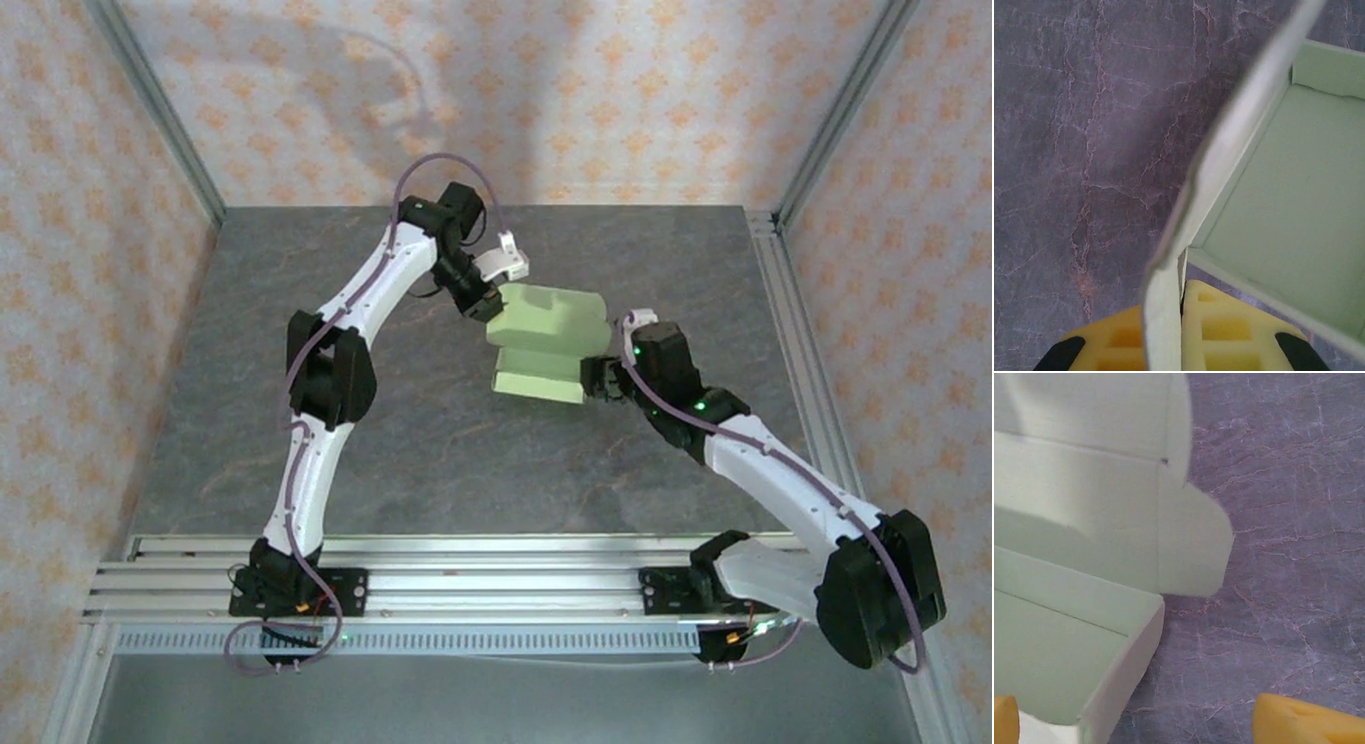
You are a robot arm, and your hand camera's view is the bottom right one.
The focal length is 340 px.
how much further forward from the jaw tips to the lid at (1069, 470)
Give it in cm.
Close to 10.3 centimeters.

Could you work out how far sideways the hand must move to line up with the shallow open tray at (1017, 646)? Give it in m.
Roughly 0.081 meters left.

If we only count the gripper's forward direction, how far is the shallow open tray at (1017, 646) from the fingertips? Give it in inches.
4.9 inches or so.

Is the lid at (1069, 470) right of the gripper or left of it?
I'd say left.

